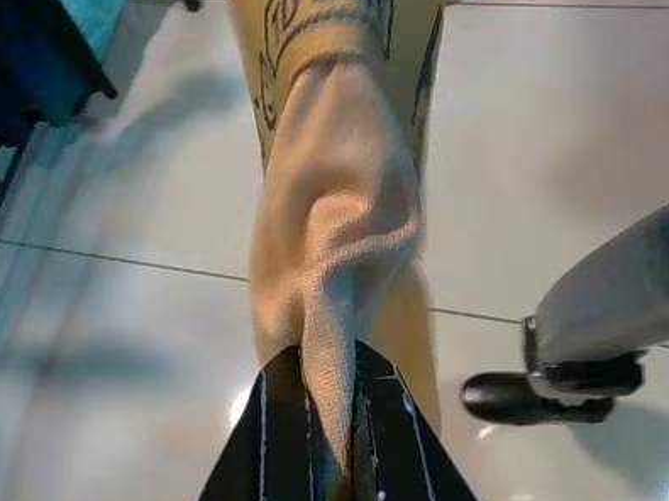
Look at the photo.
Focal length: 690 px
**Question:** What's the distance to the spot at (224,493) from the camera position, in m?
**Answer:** 0.072 meters.

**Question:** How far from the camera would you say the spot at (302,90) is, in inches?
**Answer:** I'd say 4.3 inches.

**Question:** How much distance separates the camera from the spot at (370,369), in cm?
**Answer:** 9.2 centimeters, roughly.

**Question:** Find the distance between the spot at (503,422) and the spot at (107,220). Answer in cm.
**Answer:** My estimate is 68.6 centimeters.

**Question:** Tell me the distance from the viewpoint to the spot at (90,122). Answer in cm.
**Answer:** It's about 119.0 centimeters away.

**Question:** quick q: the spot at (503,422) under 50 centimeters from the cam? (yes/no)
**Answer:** no

